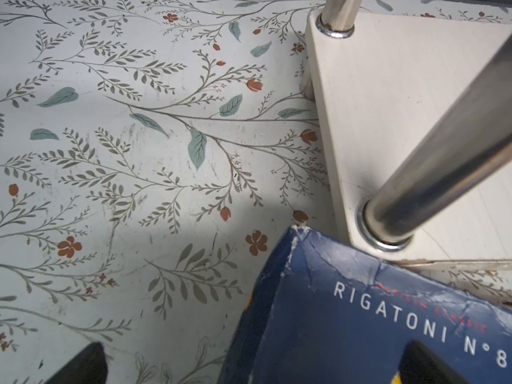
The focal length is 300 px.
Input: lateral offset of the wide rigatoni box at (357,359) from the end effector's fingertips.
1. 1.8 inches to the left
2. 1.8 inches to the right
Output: 2
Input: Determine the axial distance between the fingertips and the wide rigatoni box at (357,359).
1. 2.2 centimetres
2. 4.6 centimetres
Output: 1
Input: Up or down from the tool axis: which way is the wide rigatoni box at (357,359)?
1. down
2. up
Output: 1
